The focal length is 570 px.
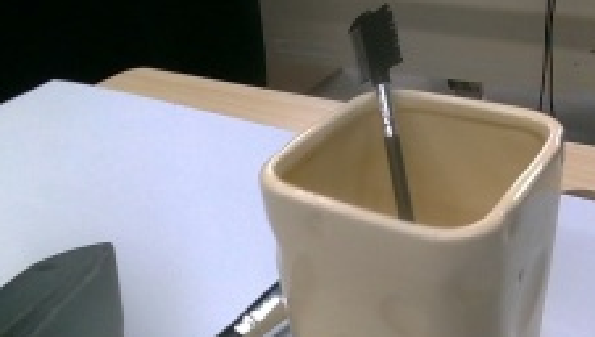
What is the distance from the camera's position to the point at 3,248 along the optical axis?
372 mm

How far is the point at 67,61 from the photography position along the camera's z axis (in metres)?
1.026

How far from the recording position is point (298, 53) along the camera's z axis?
1.817m

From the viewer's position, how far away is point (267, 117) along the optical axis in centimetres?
53.3

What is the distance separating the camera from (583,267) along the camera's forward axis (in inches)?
10.82

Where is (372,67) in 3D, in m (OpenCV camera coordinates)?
(0.029, -0.038, 0.221)

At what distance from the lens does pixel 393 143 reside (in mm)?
217

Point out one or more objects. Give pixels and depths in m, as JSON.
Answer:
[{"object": "small brush", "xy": [385, 109], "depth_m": 0.219}]

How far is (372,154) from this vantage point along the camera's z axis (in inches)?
9.00

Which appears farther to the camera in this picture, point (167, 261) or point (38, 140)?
point (38, 140)

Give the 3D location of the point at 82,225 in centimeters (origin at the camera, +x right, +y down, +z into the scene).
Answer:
(-13.8, 3.8, 38.3)

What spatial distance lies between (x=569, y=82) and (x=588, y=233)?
4.020 ft

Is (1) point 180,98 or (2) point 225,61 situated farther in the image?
(2) point 225,61

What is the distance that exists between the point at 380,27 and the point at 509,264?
0.105m

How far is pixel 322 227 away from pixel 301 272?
0.083ft

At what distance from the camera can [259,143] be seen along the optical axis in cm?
44.4

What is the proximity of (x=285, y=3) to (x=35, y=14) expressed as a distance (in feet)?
2.970
